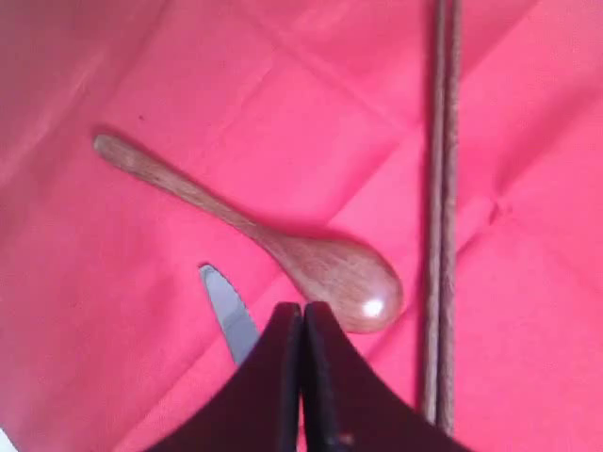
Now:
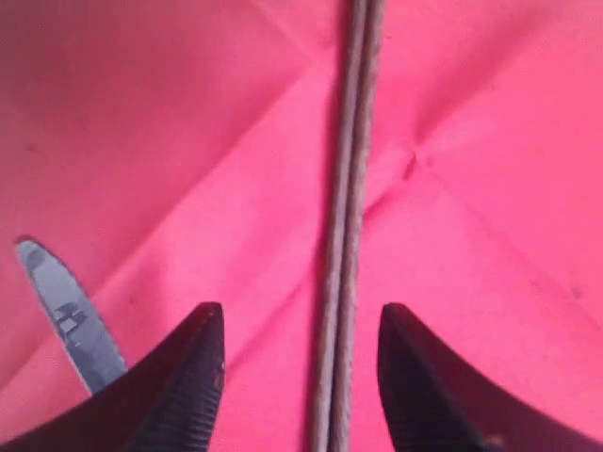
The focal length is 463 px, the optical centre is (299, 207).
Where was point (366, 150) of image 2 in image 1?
[453, 200]
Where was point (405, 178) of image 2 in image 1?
[490, 223]
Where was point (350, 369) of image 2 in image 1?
[449, 380]
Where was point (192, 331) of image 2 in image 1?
on the gripper
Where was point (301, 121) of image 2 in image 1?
[402, 180]
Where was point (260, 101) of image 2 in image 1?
[371, 166]
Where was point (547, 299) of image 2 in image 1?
out of view
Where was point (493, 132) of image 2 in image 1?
[561, 183]
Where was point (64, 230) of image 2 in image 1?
[232, 261]
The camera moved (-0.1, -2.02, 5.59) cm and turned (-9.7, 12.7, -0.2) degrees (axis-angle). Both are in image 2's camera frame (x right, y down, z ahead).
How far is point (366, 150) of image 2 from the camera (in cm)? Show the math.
In image 1: (453, 200)
Lens distortion: small
With the camera's turn undone = (453, 200) rotated by (9.7, -12.7, 0.2) degrees = (347, 123)
Parallax in y = 123 - 150 = -27 px
Pixels from centre = 123 - 207 = -84 px
Depth = (focal length * move down - pixels from centre * move ahead) / parallax = (463 * (-2.02) - (-84) * 5.59) / (-27) = (-935.26 - (-469.56)) / (-27) = -465.7 / (-27) = 17.2 cm
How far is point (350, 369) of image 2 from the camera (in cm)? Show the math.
In image 1: (449, 380)
Lens distortion: small
With the camera's turn undone = (449, 380) rotated by (9.7, -12.7, 0.2) degrees = (337, 290)
Parallax in y = 290 - 369 = -79 px
Pixels from centre = 290 - 207 = 83 px
Depth = (focal length * move down - pixels from centre * move ahead) / parallax = (463 * (-2.02) - 83 * 5.59) / (-79) = (-935.26 - 463.97) / (-79) = -1399.23 / (-79) = 17.7 cm
